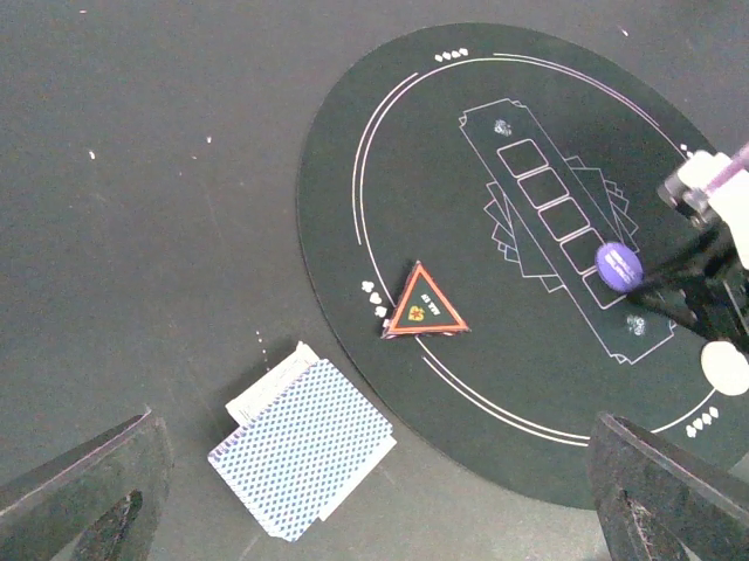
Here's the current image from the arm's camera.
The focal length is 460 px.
Query: Which side edge of the image is the white disc located at (723, 365) not close to, right or left?
Result: left
Query: Would a gripper starting at the right edge of the image have more or less risk of hitting the white disc located at (723, 365) than one at the left edge?
Result: more
Query: Which appears later when sweeping across the photo from left to right, the purple disc located at (617, 263) or the red triangle?
Result: the purple disc
Query: If the purple disc located at (617, 263) were nudged slightly to the right from the camera's view, would the purple disc located at (617, 263) and the red triangle end up further apart or closer together?
Result: further apart
